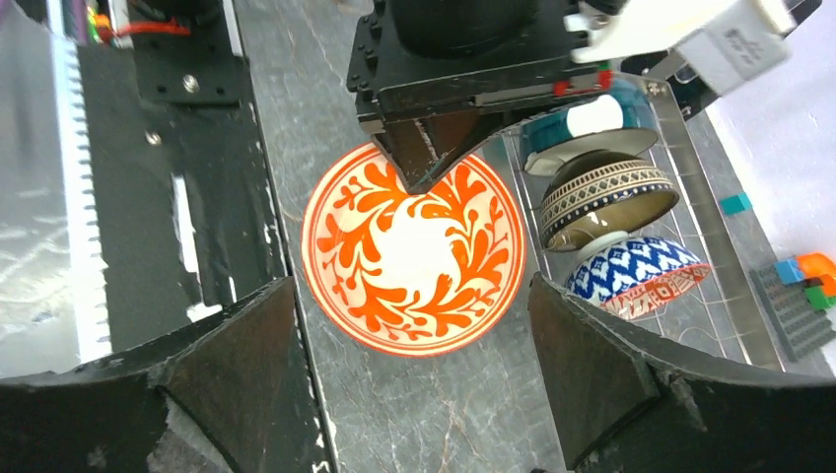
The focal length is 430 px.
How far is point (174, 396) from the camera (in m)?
0.075
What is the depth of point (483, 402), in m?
0.354
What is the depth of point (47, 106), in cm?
28.4
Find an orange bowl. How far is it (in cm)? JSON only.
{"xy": [413, 258], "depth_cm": 25.8}
